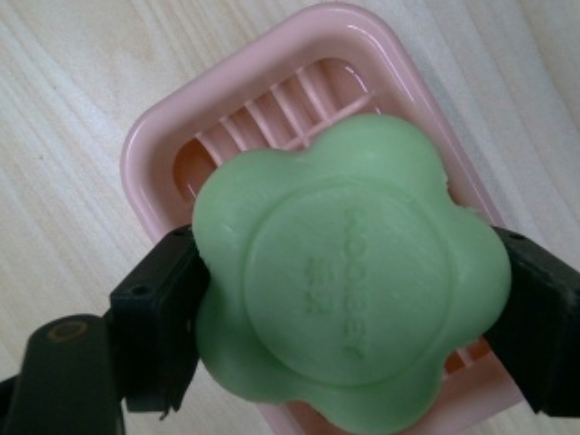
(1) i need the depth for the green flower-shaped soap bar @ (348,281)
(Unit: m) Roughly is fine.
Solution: 0.07m
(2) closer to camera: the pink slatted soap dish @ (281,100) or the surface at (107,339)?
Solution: The surface at (107,339)
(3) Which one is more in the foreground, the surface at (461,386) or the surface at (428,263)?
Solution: The surface at (428,263)
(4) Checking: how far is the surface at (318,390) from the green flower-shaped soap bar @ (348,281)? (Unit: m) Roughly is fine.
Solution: 0.02m
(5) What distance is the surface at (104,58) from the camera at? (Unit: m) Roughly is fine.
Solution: 0.14m
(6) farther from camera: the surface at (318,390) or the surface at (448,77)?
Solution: The surface at (448,77)
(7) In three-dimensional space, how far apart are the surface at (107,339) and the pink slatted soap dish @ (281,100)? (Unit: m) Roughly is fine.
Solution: 0.08m
